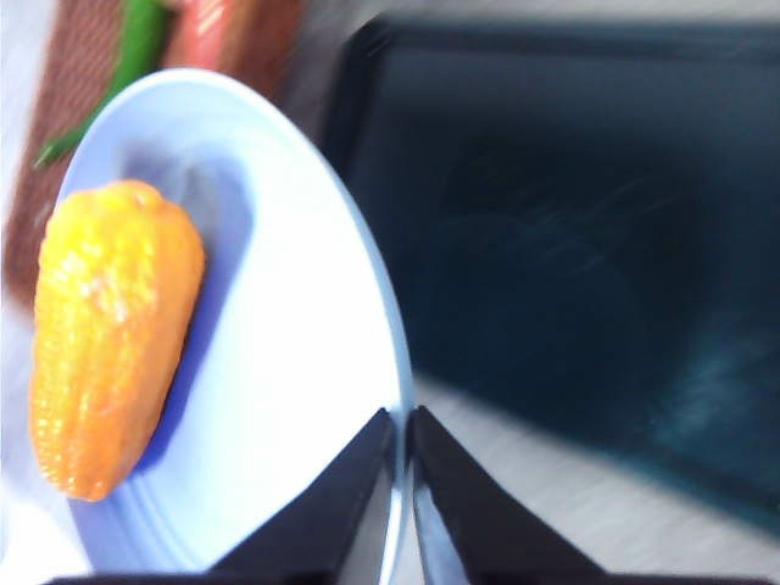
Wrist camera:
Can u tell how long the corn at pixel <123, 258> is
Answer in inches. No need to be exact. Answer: 4 inches
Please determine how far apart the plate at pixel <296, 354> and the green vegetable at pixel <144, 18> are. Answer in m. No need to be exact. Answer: 0.32 meters
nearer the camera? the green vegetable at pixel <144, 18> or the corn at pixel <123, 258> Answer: the corn
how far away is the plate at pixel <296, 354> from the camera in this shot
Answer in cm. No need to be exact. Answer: 15 centimeters
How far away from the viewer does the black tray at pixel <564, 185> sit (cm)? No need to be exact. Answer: 22 centimeters
